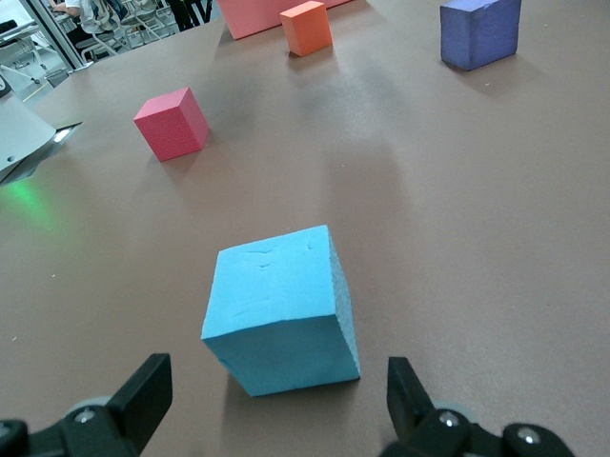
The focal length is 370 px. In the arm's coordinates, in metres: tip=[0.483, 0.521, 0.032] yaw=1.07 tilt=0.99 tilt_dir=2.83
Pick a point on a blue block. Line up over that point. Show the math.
Blue block: pixel (278, 323)
Going straight down, the gripper lands at: (310, 405)
Gap right in the picture ≈ 0.001 m
Gap up in the picture ≈ 0.013 m
Picture right, in the arm's axes = (cos(yaw), sin(yaw)) = (cos(1.07), sin(1.07)) = (0.480, 0.877)
Picture up, in the arm's axes = (-sin(yaw), cos(yaw)) = (-0.877, 0.480)
Move = gap right · picture right + gap up · picture up = 0.001 · (0.480, 0.877) + 0.013 · (-0.877, 0.480) = (-0.011, 0.007) m
New position = tip + move = (0.483, 0.521) + (-0.011, 0.007) = (0.472, 0.528) m
Distance to move = √((-0.011)² + 0.007²) = 0.013 m
Lined up before the move (within 0.02 m)? 0.013 < 0.02, so yes
